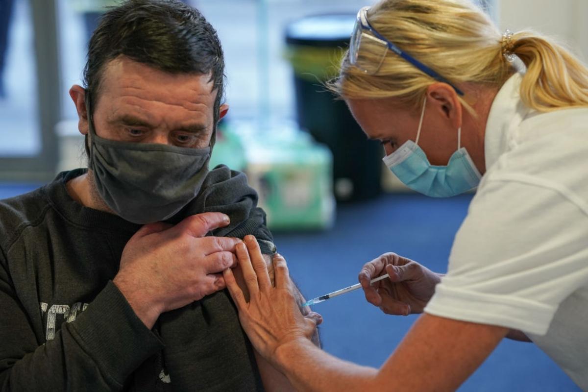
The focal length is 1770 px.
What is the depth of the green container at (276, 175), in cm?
472.0
